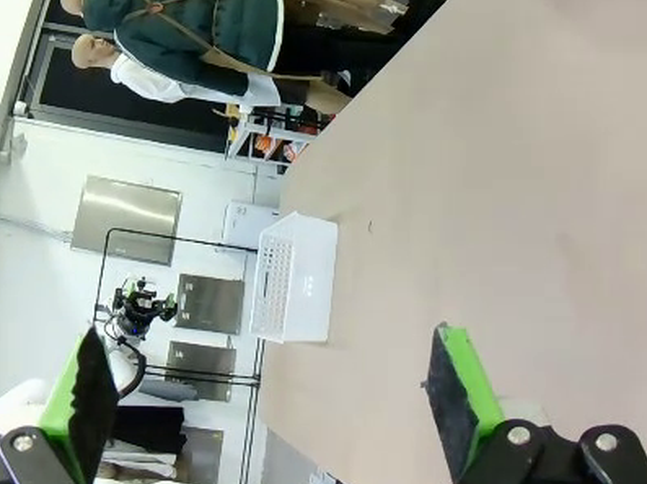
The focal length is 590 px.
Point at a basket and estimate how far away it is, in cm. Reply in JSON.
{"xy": [299, 245], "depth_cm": 92.1}
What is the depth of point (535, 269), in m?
0.434
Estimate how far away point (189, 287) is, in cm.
439.4
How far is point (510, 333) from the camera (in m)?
0.447
